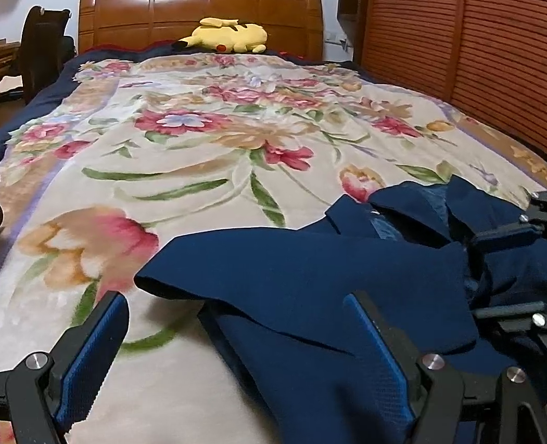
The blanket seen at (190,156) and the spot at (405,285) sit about 35.5 cm from each other.
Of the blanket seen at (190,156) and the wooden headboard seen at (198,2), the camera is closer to the blanket.
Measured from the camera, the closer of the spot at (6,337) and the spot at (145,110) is the spot at (6,337).
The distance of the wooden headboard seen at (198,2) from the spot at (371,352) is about 178.6 cm.
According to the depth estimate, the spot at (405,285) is 20.1 cm from the camera.
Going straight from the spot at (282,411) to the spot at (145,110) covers 64.0 cm.
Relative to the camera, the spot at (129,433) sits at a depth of 13.7 cm.
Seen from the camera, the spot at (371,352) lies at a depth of 8.9 cm.
